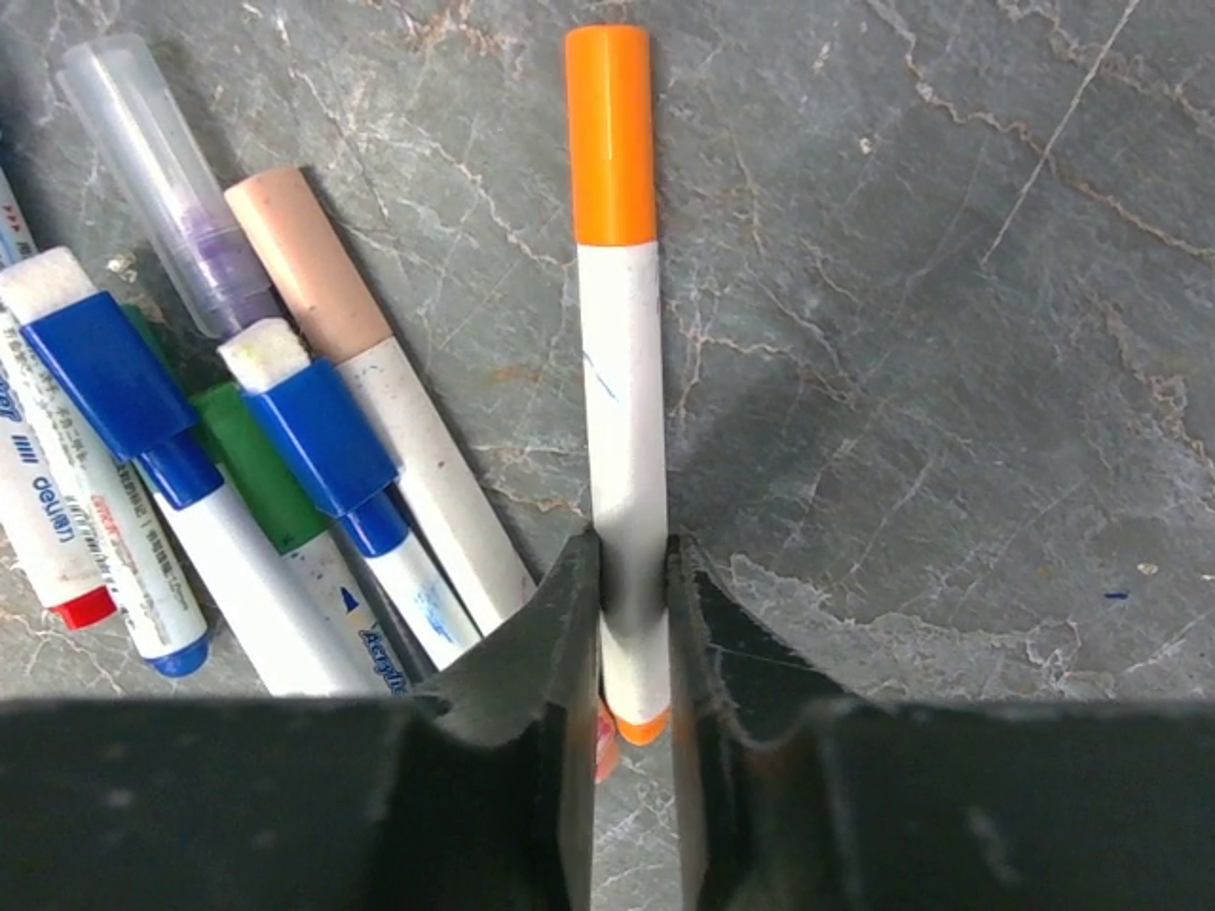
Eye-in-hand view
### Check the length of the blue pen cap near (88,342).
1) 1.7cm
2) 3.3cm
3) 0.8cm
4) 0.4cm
2)

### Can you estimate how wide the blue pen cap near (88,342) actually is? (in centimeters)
1.3cm

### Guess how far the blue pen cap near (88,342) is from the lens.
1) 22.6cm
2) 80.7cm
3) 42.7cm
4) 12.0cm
4)

